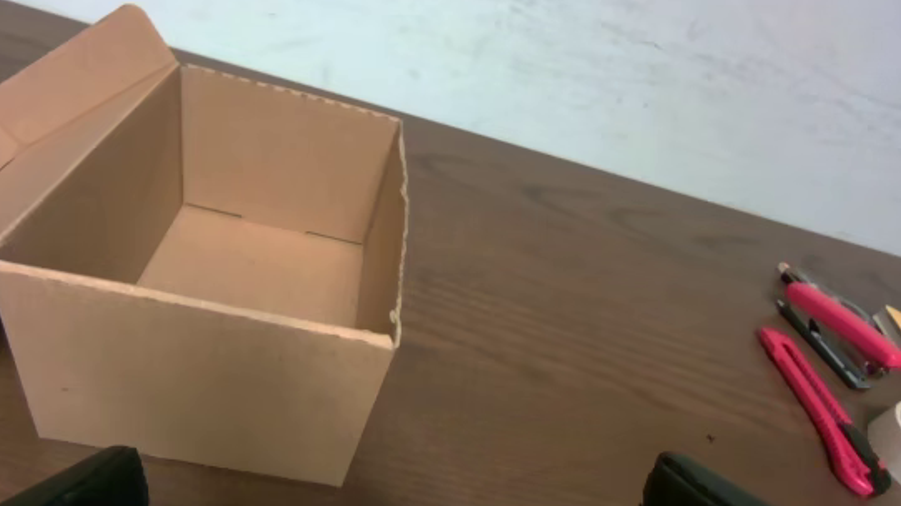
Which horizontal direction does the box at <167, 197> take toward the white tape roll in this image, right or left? right
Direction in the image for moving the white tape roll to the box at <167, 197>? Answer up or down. up
